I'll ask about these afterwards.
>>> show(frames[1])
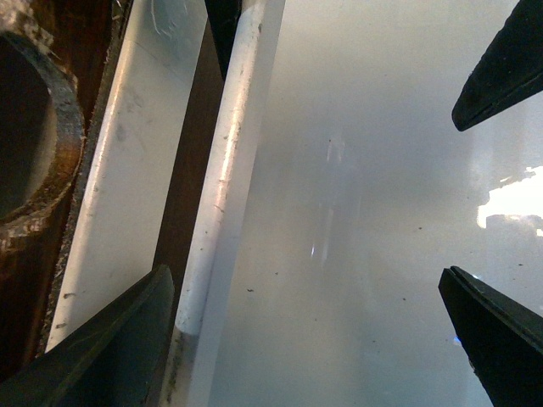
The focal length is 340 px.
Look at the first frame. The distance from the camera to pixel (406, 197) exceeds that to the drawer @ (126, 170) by 14 cm.
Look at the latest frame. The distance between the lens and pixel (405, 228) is 23 cm.
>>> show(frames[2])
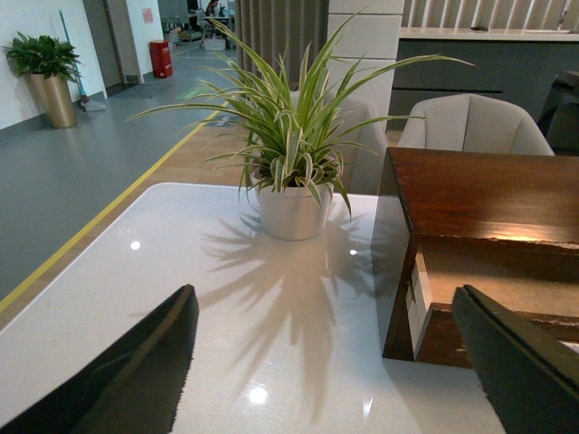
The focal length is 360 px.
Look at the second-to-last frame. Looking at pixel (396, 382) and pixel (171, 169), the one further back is pixel (396, 382).
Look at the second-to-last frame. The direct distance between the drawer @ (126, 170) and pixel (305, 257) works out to 18 cm.
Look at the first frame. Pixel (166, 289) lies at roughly 10 cm from the camera.
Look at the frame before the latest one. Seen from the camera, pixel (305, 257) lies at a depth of 25 cm.
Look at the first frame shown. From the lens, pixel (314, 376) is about 23 cm away.
